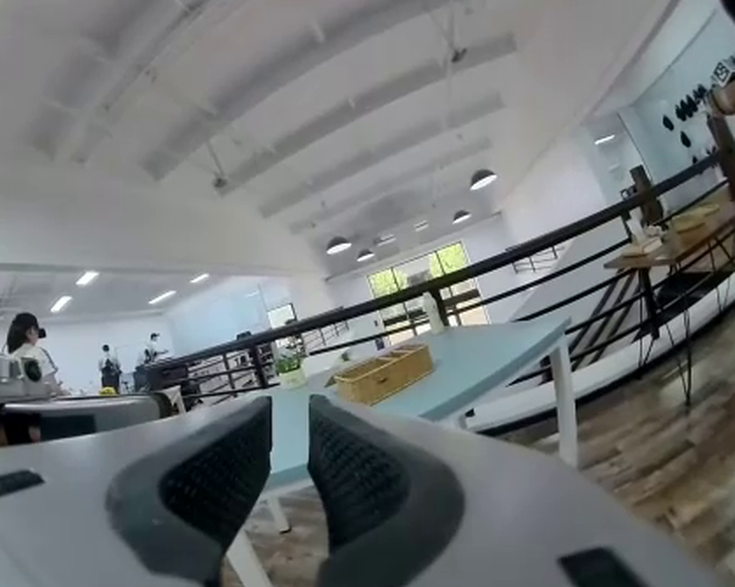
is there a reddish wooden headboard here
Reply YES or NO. NO
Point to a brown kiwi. I don't see any brown kiwi in this image.
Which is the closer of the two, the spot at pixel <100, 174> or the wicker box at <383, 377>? The wicker box at <383, 377> is in front.
